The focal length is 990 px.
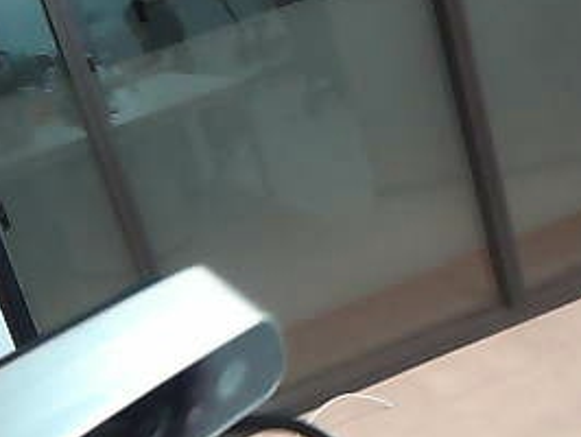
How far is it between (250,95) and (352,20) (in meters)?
0.368

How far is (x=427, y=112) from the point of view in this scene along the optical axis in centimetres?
306.4

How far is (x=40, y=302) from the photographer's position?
2834mm

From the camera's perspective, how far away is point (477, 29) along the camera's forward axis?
3.058 m

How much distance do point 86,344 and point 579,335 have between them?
9.757ft

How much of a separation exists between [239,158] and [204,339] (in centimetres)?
276.2

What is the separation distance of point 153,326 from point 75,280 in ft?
9.039

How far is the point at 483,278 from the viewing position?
321.8 centimetres

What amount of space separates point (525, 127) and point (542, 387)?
860 millimetres

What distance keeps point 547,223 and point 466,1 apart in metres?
0.758

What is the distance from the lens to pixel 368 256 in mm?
3099

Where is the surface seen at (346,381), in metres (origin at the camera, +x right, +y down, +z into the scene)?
(0.175, 0.510, 3.094)

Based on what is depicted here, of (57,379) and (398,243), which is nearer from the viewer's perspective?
(57,379)

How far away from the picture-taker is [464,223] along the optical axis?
3.168 m

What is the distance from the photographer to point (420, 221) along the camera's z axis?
312.7cm

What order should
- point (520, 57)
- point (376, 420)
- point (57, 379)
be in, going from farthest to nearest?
point (520, 57), point (376, 420), point (57, 379)

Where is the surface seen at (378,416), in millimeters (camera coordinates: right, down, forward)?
(256, 571, 2846)

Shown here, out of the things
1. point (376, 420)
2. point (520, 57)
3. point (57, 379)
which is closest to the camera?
point (57, 379)

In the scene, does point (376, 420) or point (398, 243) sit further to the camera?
point (398, 243)

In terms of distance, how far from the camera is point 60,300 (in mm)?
2848

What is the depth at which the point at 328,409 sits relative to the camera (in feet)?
9.698

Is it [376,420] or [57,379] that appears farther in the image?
[376,420]

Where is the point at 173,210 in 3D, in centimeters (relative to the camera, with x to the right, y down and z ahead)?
(-34.1, -2.2, 289.4)
